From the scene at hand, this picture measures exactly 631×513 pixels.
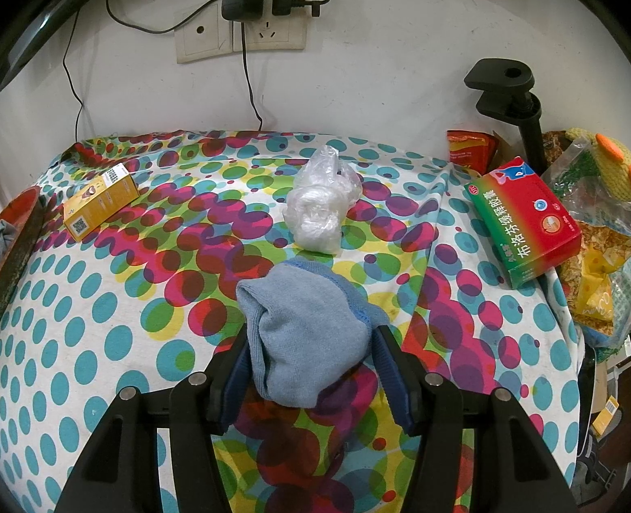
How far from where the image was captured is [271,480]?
0.243ft

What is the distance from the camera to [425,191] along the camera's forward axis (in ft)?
0.712

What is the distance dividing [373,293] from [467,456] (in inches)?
4.37

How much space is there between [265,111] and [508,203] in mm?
289

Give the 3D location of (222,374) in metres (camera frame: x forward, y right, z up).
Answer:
(0.074, -0.031, -0.040)

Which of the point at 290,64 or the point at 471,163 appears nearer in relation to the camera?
the point at 290,64

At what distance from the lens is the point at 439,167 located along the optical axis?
26.3 centimetres

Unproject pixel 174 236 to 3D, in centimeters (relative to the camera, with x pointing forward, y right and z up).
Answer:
(16.9, -10.8, 1.6)

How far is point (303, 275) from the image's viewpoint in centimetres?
11.4

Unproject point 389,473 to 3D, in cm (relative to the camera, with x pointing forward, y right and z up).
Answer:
(7.8, 3.4, -9.8)

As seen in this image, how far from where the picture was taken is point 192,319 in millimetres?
127

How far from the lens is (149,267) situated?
149mm

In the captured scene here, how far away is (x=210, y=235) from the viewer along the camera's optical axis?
0.560 ft

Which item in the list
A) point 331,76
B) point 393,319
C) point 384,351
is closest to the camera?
point 384,351

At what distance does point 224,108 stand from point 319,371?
0.329 metres

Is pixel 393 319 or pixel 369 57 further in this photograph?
pixel 369 57

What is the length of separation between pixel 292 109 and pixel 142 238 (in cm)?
22.7

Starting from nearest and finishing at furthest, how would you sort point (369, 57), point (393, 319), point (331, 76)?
point (393, 319)
point (369, 57)
point (331, 76)

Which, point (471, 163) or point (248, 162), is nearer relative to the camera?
point (248, 162)

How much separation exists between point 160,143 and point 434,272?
377mm

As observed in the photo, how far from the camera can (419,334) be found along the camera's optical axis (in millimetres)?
127

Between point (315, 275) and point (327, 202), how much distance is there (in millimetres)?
55

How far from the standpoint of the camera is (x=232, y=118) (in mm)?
286
